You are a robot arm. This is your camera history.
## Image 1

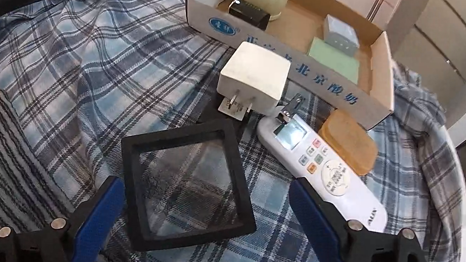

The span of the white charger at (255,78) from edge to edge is five centimetres.
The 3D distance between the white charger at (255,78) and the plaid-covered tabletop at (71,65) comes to eighteen centimetres.
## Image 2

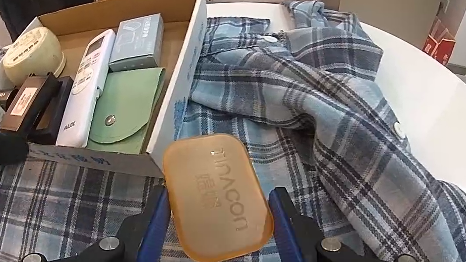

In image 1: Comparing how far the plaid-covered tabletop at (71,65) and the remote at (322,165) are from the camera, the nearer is the remote.
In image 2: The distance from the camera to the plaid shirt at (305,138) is eighteen centimetres.
